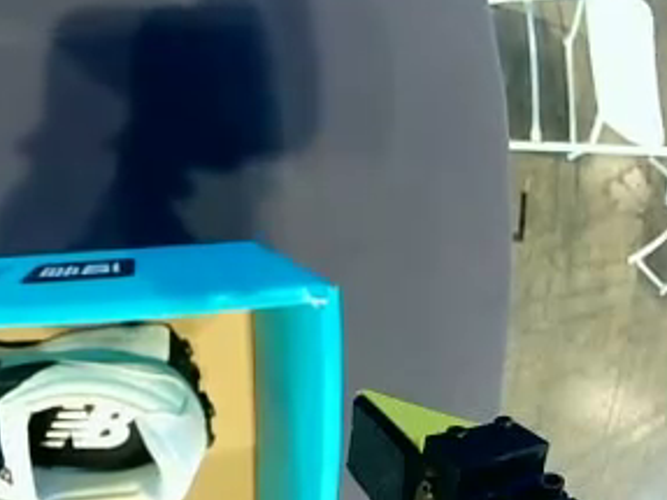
Question: Which is nearer to the camera, would you say: the spot at pixel x=293, y=152 or the spot at pixel x=570, y=384?
A) the spot at pixel x=570, y=384
B) the spot at pixel x=293, y=152
Answer: B) the spot at pixel x=293, y=152

Question: Where along the depth axis is the spot at pixel x=500, y=240, counting from the camera?
A) 22 centimeters
B) 12 centimeters
C) 79 centimeters
D) 42 centimeters
Answer: D) 42 centimeters

Question: How far into the scene is the spot at pixel x=33, y=150, counting from the camera?
A) 111 centimeters
B) 27 centimeters
C) 54 centimeters
Answer: B) 27 centimeters

Question: Quick one: depth of the spot at pixel x=189, y=340?
A) 116 centimeters
B) 61 centimeters
C) 32 centimeters
D) 17 centimeters
Answer: C) 32 centimeters

